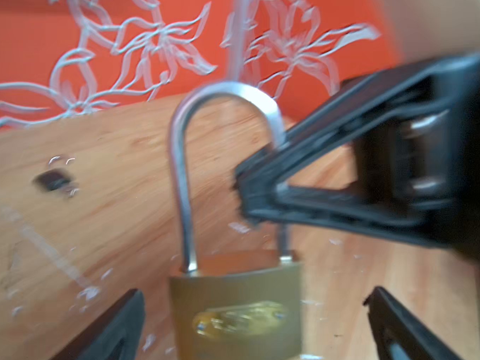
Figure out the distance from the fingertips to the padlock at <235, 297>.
7 millimetres
